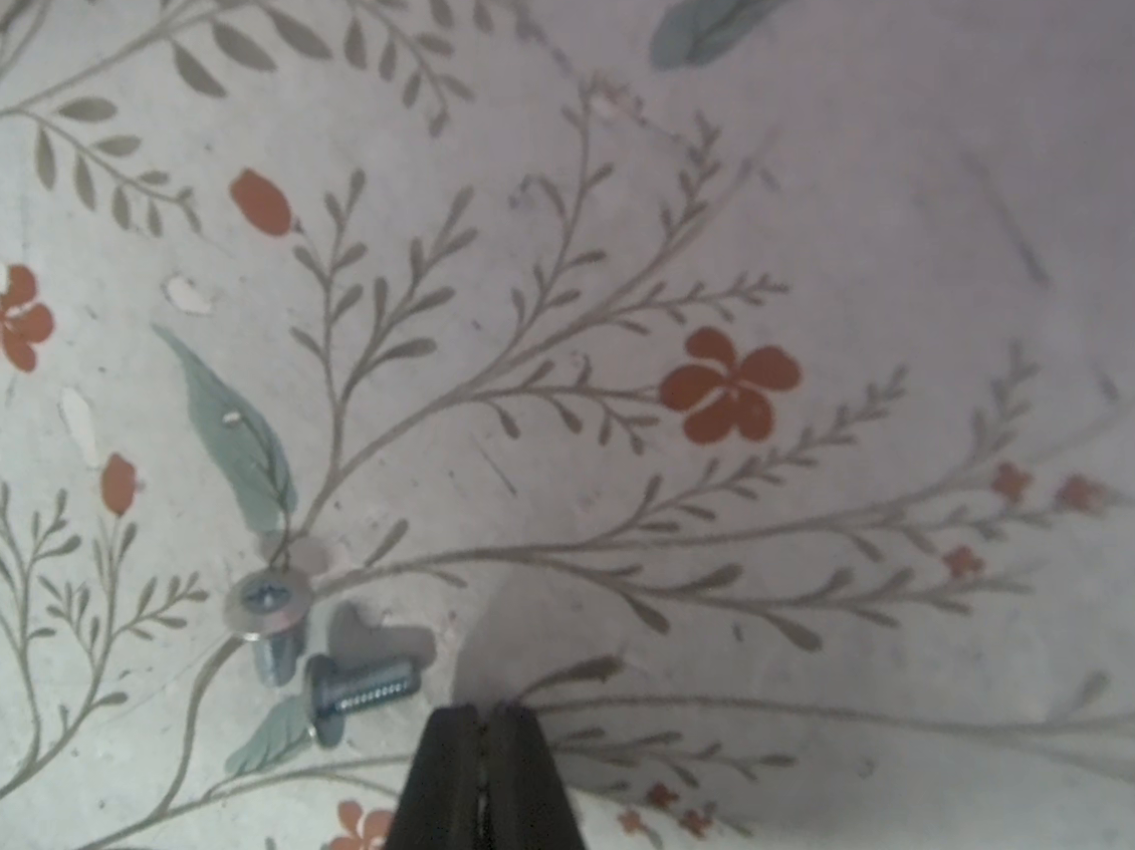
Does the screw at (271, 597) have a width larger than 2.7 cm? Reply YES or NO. NO
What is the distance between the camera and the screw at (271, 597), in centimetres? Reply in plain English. I'd estimate 10 cm.
